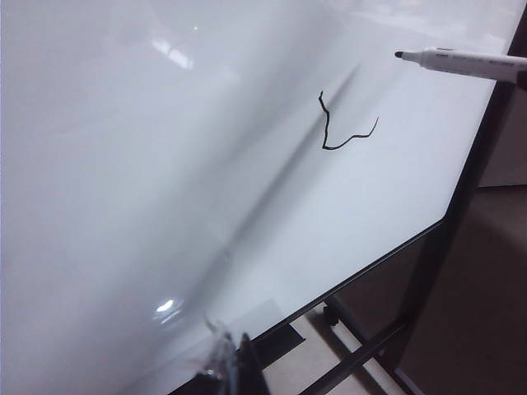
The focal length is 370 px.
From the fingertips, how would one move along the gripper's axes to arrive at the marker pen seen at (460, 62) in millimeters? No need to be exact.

That's 130 mm right, 38 mm up and 191 mm forward.

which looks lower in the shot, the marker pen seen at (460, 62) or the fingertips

The fingertips are lower in the shot.

